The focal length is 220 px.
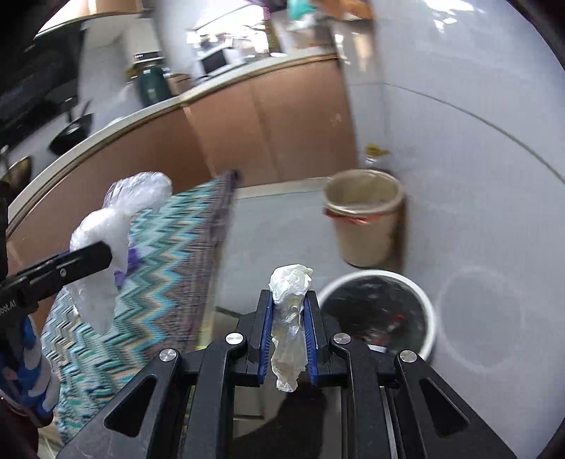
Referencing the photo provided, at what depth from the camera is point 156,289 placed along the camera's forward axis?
0.262 meters

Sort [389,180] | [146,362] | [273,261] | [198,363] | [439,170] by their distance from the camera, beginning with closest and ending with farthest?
1. [198,363]
2. [146,362]
3. [439,170]
4. [389,180]
5. [273,261]

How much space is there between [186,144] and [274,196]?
2.097ft

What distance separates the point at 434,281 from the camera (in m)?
0.353

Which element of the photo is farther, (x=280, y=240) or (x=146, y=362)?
(x=280, y=240)

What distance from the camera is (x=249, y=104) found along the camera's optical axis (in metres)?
0.969

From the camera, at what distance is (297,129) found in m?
1.026

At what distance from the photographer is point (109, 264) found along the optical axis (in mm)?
109

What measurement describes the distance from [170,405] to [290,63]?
1.146m

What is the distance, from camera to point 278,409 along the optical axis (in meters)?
0.454

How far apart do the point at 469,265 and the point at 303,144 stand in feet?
3.391

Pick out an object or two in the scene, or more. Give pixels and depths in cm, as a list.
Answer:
- beige plastic bucket (367, 219): 57.4 cm
- wadded white paper tissue (290, 311): 10.8 cm
- pale tiled floor (277, 235): 105.0 cm
- dark liner (378, 311): 46.5 cm

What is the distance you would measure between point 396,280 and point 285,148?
3.105ft

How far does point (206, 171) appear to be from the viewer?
127.1 cm

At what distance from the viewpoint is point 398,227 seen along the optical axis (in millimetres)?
731

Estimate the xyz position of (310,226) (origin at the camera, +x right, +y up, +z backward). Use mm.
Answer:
(108, 66, -1036)

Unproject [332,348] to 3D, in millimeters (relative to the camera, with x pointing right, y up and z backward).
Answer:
(17, -42, -76)

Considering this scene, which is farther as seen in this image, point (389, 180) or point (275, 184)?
point (275, 184)
